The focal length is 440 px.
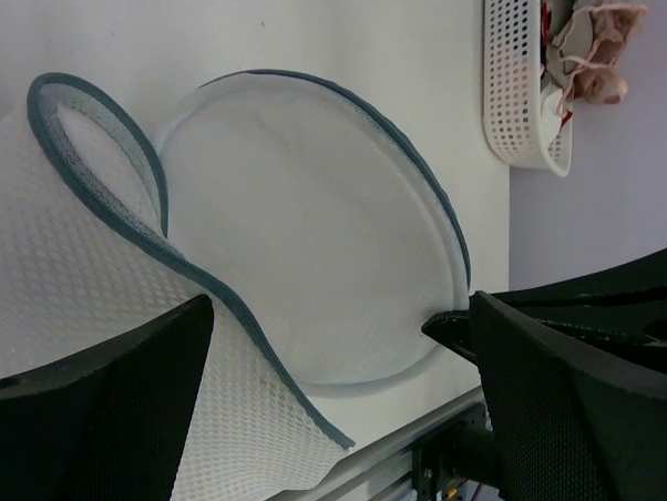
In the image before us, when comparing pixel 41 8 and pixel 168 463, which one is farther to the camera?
pixel 41 8

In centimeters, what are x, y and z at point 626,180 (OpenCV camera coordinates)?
(47.9, -11.5, 69.3)

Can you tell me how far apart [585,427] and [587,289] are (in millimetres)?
101

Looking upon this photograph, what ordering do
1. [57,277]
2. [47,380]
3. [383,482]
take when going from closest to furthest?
[47,380]
[57,277]
[383,482]

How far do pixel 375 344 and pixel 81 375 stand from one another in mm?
140

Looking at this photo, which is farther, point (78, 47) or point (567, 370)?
point (78, 47)

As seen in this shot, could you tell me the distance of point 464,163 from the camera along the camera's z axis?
0.592 metres

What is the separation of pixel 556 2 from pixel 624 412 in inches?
28.04

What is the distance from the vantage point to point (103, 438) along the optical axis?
0.083 meters

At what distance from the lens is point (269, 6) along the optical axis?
12.46 inches

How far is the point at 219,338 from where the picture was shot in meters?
0.168

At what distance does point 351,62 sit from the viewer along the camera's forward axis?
1.288ft

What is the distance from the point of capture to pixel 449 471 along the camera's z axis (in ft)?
1.693

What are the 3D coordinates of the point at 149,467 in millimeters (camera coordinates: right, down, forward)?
(-43, 51, 102)

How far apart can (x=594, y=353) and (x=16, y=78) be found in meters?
0.248

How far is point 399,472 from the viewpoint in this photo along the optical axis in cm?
45.7

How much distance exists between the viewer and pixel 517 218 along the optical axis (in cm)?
80.2

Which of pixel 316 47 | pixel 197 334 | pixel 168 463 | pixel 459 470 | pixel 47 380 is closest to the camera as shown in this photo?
pixel 47 380

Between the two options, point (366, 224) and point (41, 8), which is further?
point (41, 8)

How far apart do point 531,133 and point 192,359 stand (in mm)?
596

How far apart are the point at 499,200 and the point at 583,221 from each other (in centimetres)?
16.4

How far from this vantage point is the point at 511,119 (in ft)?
1.988

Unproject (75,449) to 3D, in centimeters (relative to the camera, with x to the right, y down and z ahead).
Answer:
(-4.4, 3.4, 7.4)
